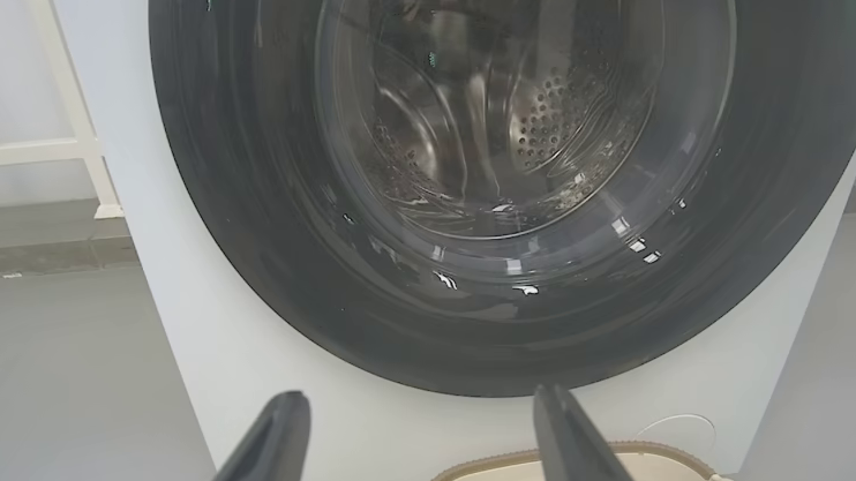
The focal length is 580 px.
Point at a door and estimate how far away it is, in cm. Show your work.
Pixel: (254, 224)
Edge pixels: (171, 149), (854, 149)
Size in the image = 854 - 171 = 683 px
Physical size ≈ 46.3 cm
Depth = focal length · physical size / size in the image = 580 · 46.3 / 683 = 39.3 cm
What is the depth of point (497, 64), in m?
0.43
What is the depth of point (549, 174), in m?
0.49
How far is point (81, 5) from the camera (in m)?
0.32
